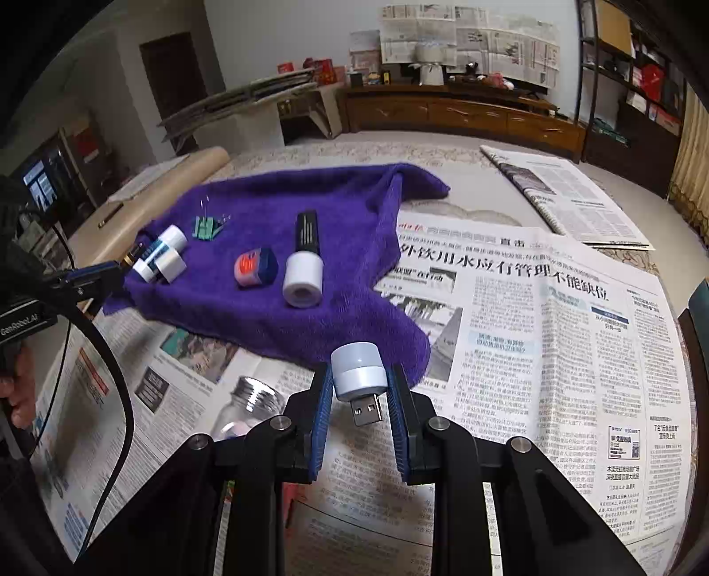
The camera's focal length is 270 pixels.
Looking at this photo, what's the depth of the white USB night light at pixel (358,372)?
4.3in
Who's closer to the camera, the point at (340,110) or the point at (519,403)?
The point at (519,403)
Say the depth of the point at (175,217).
12.8in
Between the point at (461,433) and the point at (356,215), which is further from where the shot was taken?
The point at (356,215)
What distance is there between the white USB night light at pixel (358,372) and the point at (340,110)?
86.3in
